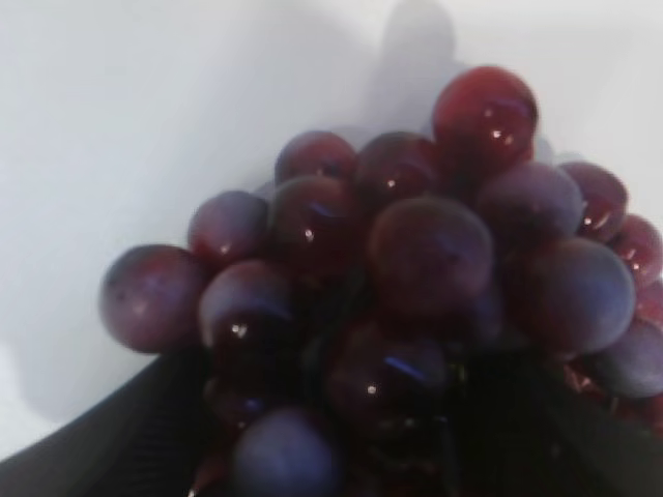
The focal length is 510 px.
The estimated depth of the spot at (x=162, y=408) from the camera is 8.9 cm.
Looking through the camera, the grapes at (x=414, y=260) is about 6.9 cm away.
The distance from the camera to the spot at (x=520, y=309) is 7.8 cm.
